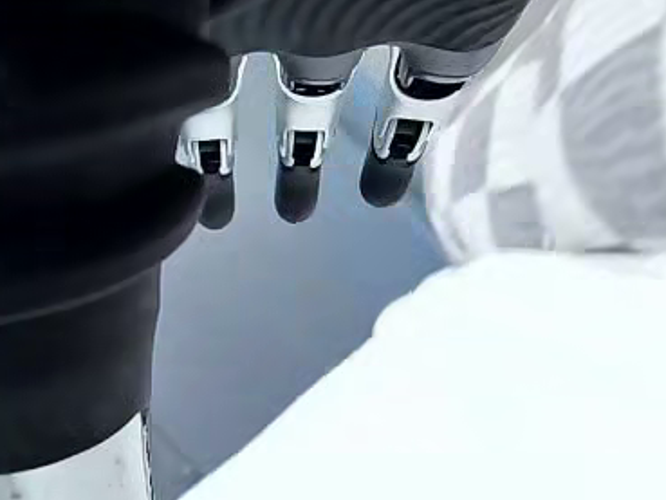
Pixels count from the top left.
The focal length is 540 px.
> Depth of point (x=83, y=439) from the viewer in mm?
Looking through the camera, point (x=83, y=439) is about 62 mm away.
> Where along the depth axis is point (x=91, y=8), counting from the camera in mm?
The z-distance from the camera to point (x=91, y=8) is 48 mm.
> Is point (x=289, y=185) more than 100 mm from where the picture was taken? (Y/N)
Y
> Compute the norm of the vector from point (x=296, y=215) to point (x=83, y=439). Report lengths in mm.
Measured in 3D, the distance from point (x=296, y=215) to point (x=83, y=439) is 178 mm.
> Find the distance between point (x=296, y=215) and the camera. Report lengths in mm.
The image puts point (x=296, y=215) at a depth of 235 mm.
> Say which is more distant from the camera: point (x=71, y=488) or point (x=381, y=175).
Seen from the camera, of point (x=71, y=488) and point (x=381, y=175) the further one is point (x=381, y=175).
